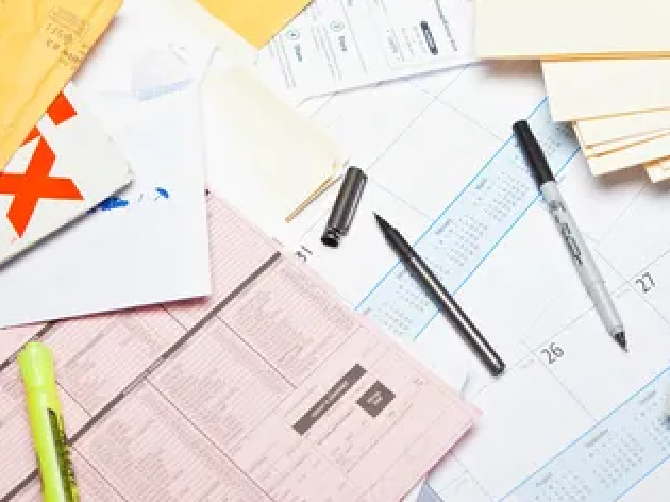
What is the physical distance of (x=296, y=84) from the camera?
0.83 meters

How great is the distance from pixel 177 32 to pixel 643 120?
1.21 feet

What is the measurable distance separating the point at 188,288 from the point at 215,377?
0.22ft

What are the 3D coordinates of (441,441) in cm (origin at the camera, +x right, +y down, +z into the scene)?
(7, 13, 70)

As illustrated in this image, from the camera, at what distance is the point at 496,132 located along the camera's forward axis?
80cm

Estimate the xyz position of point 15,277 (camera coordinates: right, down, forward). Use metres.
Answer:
(-0.23, 0.02, 0.77)

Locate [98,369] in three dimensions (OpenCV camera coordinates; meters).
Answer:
(-0.16, 0.08, 0.74)

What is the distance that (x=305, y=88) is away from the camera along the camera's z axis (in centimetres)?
83

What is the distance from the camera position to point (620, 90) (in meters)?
0.77

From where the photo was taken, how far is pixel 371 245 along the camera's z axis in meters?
0.77

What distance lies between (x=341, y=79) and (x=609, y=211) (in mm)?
233

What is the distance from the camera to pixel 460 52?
0.83m

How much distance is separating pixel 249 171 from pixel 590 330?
28 centimetres

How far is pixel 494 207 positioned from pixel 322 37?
0.20 m

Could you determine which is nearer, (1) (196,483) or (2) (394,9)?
(1) (196,483)

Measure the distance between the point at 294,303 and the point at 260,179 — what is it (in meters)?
0.11

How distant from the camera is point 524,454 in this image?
2.29ft

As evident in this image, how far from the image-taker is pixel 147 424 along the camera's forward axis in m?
0.72

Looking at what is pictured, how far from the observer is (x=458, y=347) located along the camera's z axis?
0.73m

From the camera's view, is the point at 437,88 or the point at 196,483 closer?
the point at 196,483
